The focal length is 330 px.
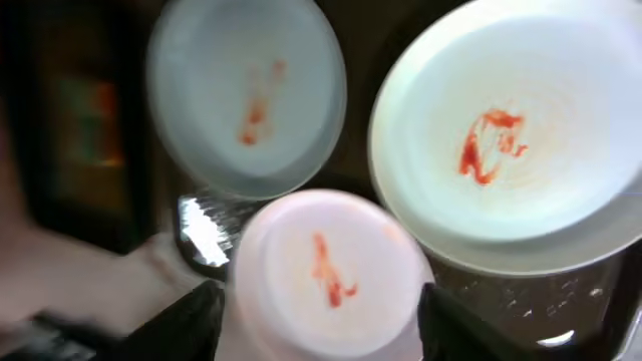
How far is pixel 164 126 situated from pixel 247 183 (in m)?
0.096

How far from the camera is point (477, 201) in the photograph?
243 millimetres

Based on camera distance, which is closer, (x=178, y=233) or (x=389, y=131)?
(x=389, y=131)

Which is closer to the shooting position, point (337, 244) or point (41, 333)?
point (337, 244)

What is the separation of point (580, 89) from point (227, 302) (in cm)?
37.5

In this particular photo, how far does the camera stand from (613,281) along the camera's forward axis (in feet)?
0.746

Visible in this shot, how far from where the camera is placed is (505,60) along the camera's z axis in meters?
0.213

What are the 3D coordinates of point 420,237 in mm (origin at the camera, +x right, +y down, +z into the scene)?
(79, 45, 252)

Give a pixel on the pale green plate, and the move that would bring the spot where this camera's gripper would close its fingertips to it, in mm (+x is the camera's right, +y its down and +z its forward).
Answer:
(246, 95), offset (-65, -110, 199)

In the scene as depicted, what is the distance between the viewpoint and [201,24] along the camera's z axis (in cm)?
29.3

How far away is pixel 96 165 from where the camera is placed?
15.35 inches

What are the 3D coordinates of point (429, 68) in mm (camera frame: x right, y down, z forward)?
(78, -78, 227)

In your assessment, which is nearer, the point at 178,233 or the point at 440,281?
the point at 440,281

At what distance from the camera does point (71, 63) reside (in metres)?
0.362

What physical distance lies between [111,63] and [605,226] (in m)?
0.453

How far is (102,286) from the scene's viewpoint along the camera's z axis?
455 millimetres

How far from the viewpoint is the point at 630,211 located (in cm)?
20.5

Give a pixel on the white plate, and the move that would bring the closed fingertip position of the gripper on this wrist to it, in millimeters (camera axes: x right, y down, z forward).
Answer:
(321, 271), offset (3, 53, 216)

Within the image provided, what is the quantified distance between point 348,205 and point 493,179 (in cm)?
11.1
